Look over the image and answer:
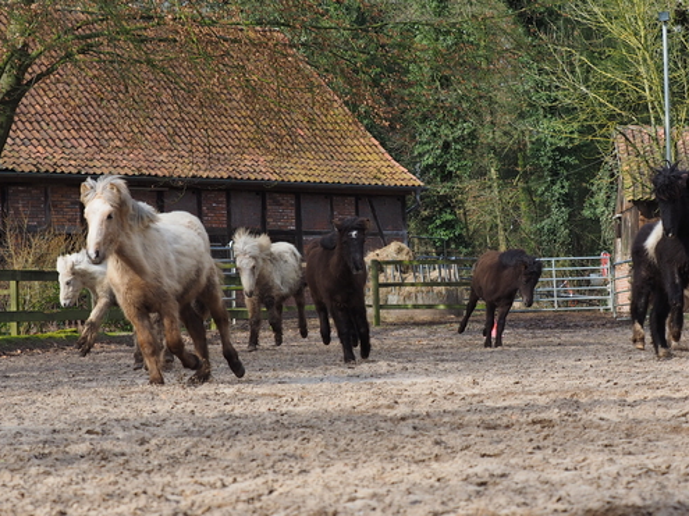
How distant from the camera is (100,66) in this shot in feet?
59.5

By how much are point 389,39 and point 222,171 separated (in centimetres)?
1298

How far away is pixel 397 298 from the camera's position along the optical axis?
27.1m

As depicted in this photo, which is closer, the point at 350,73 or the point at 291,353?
the point at 291,353

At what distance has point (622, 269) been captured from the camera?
4021 centimetres

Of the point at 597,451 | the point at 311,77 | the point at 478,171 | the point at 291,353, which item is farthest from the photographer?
the point at 478,171

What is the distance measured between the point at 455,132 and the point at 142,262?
111 ft

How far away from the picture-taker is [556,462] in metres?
5.74

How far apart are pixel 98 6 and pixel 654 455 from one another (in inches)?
505

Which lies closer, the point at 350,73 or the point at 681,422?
the point at 681,422

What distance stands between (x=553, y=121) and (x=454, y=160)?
6.41 metres

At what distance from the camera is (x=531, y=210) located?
45.6 meters

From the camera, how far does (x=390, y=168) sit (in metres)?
35.6

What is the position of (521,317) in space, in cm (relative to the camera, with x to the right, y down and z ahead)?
(425, 144, 2835)

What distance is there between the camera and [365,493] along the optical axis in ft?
16.8

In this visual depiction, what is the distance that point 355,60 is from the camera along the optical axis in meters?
19.7

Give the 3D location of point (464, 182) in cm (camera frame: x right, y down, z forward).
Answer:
(451, -283, 4449)

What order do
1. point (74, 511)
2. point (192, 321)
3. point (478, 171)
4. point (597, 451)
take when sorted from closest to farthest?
point (74, 511) → point (597, 451) → point (192, 321) → point (478, 171)

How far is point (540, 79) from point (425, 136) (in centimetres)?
690

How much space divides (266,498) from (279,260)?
13.9 meters

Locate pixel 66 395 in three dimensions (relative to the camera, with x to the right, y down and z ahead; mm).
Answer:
(-2362, 1170, 10084)

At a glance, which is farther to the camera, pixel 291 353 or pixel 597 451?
pixel 291 353

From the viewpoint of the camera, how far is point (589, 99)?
114ft
